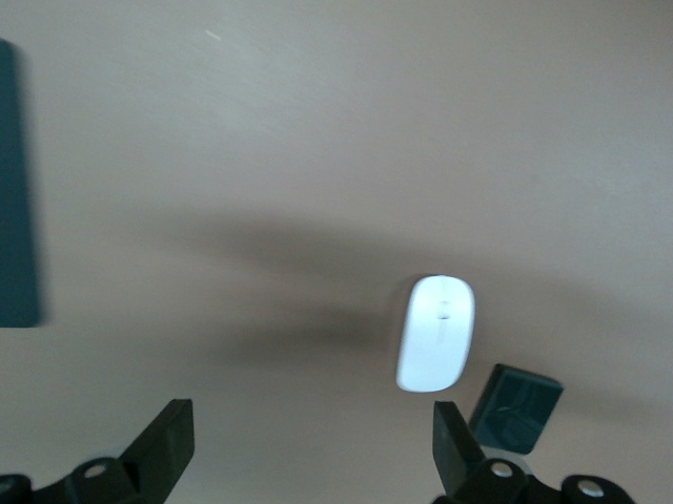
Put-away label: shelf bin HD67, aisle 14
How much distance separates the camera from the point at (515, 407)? 39.9 cm
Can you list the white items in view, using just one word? Mouse
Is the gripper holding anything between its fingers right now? No, it's empty.
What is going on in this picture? Two black gripper fingers reach over a pale surface with a white computer mouse, a small dark glossy block and part of a dark teal object at the left edge.
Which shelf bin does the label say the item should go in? Bin HD67
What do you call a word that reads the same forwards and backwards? A palindrome
